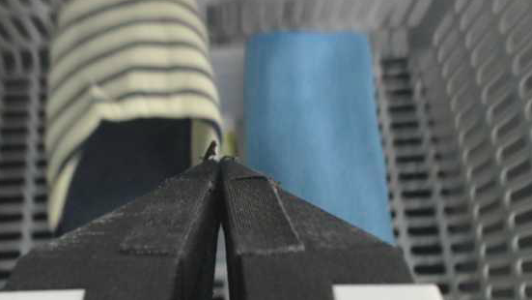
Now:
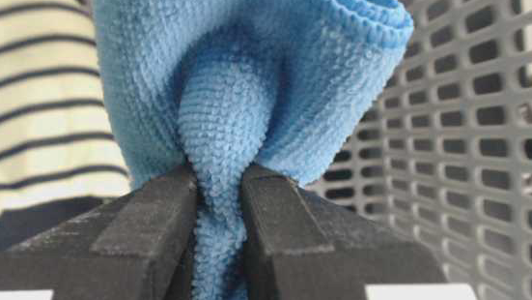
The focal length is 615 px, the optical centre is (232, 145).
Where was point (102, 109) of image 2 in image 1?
[202, 55]
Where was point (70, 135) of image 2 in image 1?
[176, 63]
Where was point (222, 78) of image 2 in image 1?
out of view
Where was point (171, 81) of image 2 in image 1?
out of view
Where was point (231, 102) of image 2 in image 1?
out of view
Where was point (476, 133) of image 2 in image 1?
out of view
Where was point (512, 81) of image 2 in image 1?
out of view
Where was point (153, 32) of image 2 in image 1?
out of view
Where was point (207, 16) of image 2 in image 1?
out of view
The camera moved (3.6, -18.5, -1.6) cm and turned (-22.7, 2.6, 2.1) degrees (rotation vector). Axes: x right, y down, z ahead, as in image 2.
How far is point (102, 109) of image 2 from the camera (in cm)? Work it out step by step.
Same point in image 1: (202, 55)
Lens distortion: small
Without the rotation = (202, 55) rotated by (22.7, -2.6, -2.1) degrees = (158, -224)
Shift in y = -224 − 109 = -333 px
Pixels from centre = -224 − 145 = -369 px
Depth = (focal length × move down − pixels from centre × move ahead) / shift = (615 × (-18.5) − (-369) × (-1.6)) / (-333) = (-11377.5 − 590.4) / (-333) = -11967.9 / (-333) = 35.9 cm
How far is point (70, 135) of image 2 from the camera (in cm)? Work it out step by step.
Same point in image 1: (176, 63)
Lens distortion: small
Without the rotation = (176, 63) rotated by (22.7, -2.6, -2.1) degrees = (129, -212)
Shift in y = -212 − 135 = -347 px
Pixels from centre = -212 − 145 = -357 px
Depth = (focal length × move down − pixels from centre × move ahead) / shift = (615 × (-18.5) − (-357) × (-1.6)) / (-347) = (-11377.5 − 571.2) / (-347) = -11948.7 / (-347) = 34.4 cm
